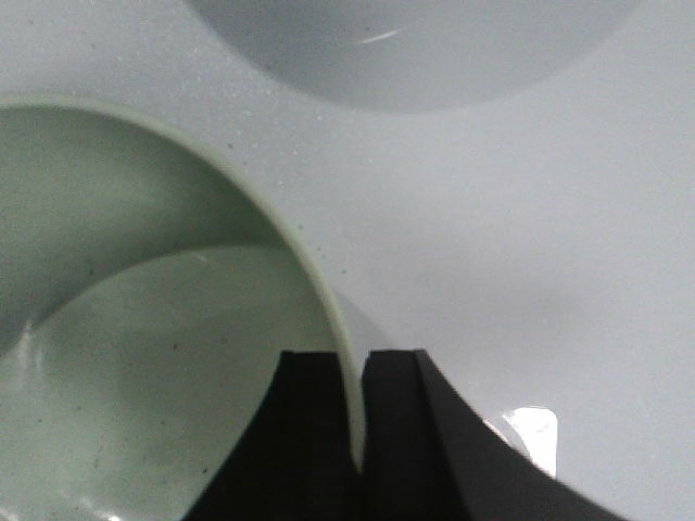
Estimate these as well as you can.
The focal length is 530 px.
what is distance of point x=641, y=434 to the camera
approximately 160 mm
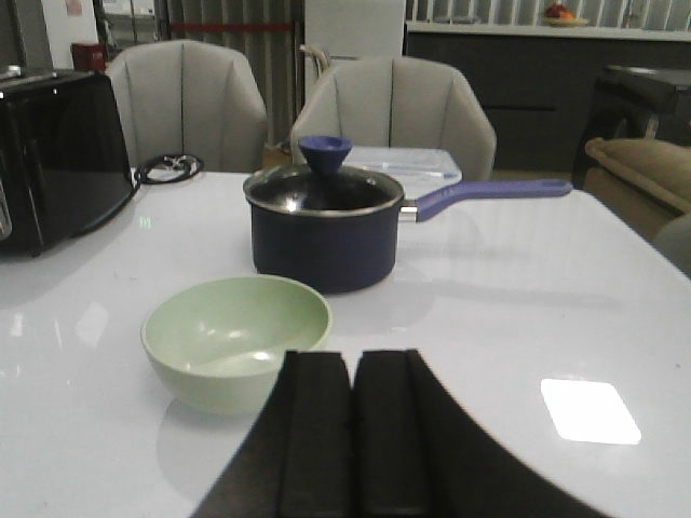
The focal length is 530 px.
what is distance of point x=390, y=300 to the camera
approximately 542 mm
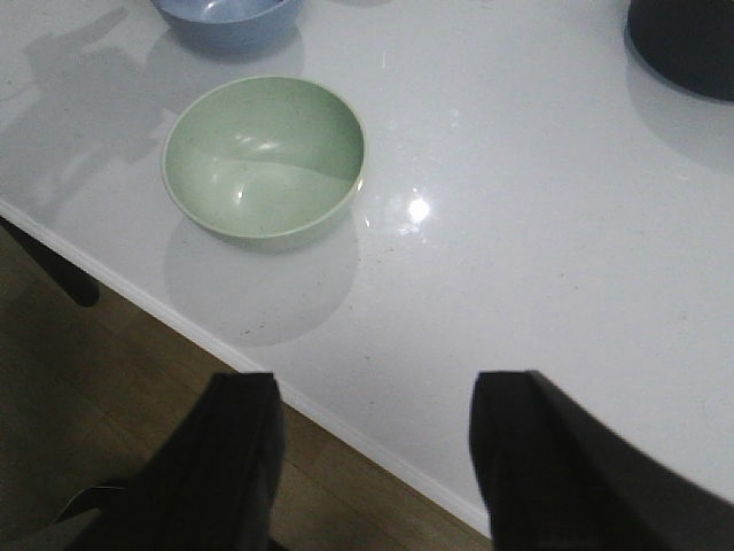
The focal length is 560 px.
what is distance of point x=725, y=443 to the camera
approximately 340 mm
